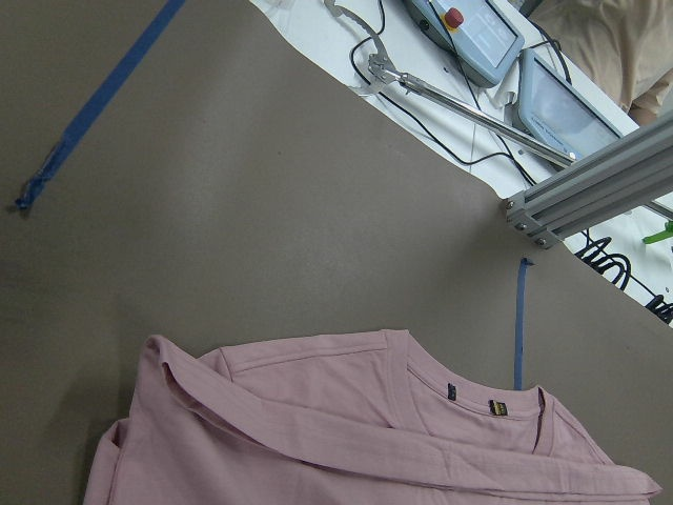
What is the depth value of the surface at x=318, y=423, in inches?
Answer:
around 12.4 inches
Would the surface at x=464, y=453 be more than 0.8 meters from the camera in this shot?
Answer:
no
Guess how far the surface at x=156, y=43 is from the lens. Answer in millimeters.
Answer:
around 355 millimeters
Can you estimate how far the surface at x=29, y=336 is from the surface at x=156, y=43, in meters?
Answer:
around 0.224 meters
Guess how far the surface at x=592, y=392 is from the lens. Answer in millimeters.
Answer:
around 495 millimeters
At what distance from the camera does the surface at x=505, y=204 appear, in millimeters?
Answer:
around 523 millimeters
